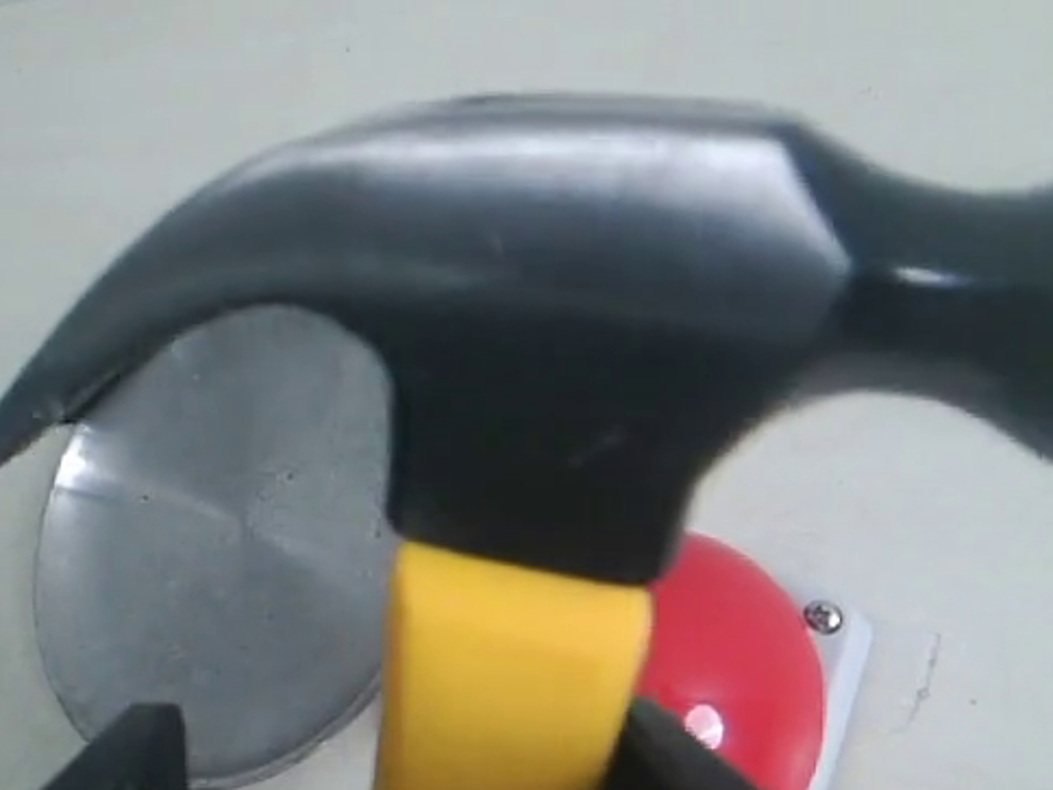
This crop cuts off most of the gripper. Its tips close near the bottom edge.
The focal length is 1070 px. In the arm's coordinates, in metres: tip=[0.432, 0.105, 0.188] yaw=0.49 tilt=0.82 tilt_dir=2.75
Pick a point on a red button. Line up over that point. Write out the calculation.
Red button: pixel (740, 656)
Where the gripper would land: (770, 771)
Error right in the image: about -0.004 m
Error up in the image: about 0.027 m
Image right, in the arm's axes = (cos(yaw), sin(yaw)) = (cos(0.49), sin(0.49)) = (0.882, 0.471)
Image up, in the arm's axes = (-sin(yaw), cos(yaw)) = (-0.471, 0.882)
Move = error right * image right + error up * image up = -0.004 * (0.882, 0.471) + 0.027 * (-0.471, 0.882) = (-0.016, 0.022) m
New position = tip + move = (0.432, 0.105) + (-0.016, 0.022) = (0.416, 0.127) m
Distance to move = sqrt((-0.016)^2 + 0.022^2) = 0.027 m
Lined up before moving (within 0.02 m)? 0.027 >= 0.02, so no
